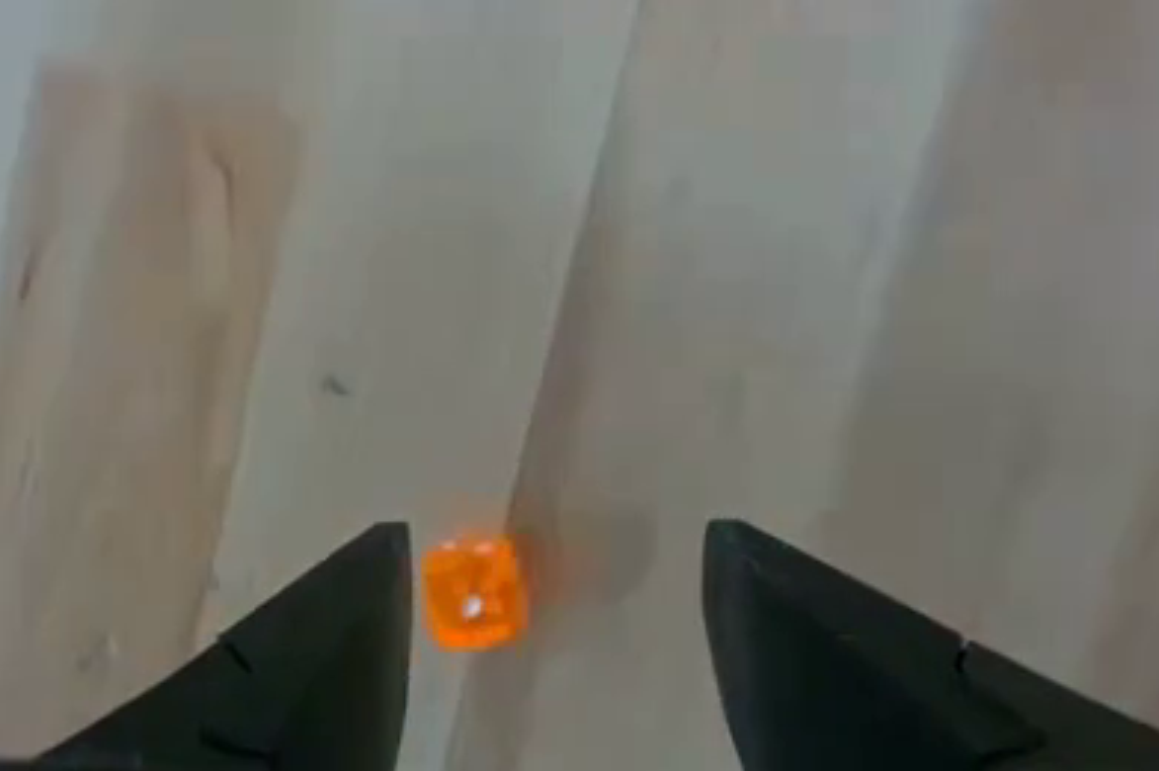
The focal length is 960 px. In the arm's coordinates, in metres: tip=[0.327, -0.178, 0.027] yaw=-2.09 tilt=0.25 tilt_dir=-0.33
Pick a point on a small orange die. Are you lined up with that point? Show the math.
Small orange die: pixel (472, 567)
Spot straight below the gripper: (556, 486)
Offset right in the picture ≈ -0.012 m
Offset up in the picture ≈ -0.011 m
Picture right, in the arm's axes = (cos(yaw), sin(yaw)) = (cos(-2.09), sin(-2.09)) = (-0.496, -0.868)
Picture up, in the arm's axes = (-sin(yaw), cos(yaw)) = (0.868, -0.496)
Move = offset right · picture right + offset up · picture up = -0.012 · (-0.496, -0.868) + (-0.011) · (0.868, -0.496) = (-0.004, 0.016) m
Goal = tip + move = (0.327, -0.178) + (-0.004, 0.016) = (0.323, -0.162) m
Length of the move = √((-0.004)² + 0.016²) = 0.016 m
Lined up (within 0.02 m)? 0.016 < 0.02, so yes
